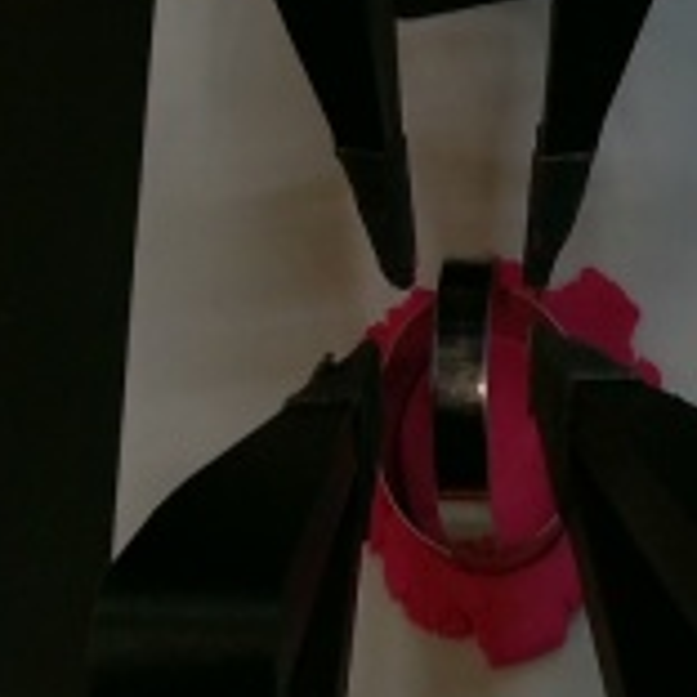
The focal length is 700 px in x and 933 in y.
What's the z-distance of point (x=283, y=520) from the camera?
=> about 84 millimetres
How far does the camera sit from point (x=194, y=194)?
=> about 259 millimetres
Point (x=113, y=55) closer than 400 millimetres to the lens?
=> yes
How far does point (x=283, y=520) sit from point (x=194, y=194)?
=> about 190 millimetres
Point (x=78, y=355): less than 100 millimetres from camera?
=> no
